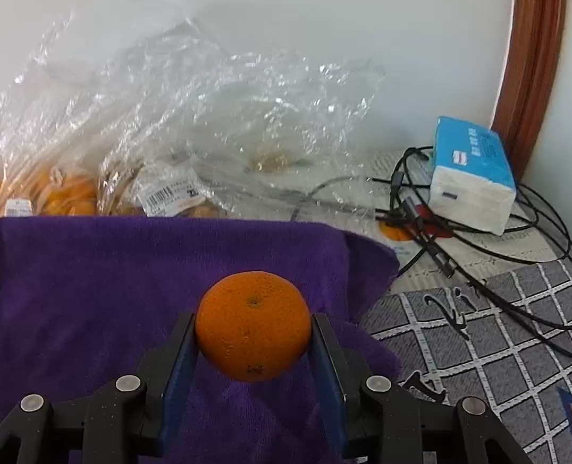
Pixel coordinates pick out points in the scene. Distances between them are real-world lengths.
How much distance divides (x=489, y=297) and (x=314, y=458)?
7.56 inches

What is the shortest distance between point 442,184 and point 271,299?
0.246 m

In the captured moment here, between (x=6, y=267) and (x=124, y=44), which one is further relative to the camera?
(x=124, y=44)

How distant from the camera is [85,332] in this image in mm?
198

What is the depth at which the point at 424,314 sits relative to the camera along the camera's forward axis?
22.0 centimetres

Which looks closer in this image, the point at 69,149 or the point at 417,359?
the point at 417,359

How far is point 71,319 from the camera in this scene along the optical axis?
204mm

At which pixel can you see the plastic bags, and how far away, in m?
(194, 116), 0.280 m

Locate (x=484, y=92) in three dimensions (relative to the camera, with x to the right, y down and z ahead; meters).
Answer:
(0.290, -0.198, 0.377)

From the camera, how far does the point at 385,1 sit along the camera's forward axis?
28.7cm

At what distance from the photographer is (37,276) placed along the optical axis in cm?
23.0

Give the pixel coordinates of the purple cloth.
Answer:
(87, 302)

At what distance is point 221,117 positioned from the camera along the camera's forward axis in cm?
28.2

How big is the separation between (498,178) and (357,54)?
0.661 ft

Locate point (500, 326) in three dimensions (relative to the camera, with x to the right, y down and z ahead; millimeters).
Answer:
(175, 74, 216)

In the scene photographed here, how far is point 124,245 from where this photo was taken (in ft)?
0.802

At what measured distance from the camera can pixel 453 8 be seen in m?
0.294

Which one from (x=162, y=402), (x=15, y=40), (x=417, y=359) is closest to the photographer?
(x=162, y=402)

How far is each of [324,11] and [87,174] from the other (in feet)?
0.997
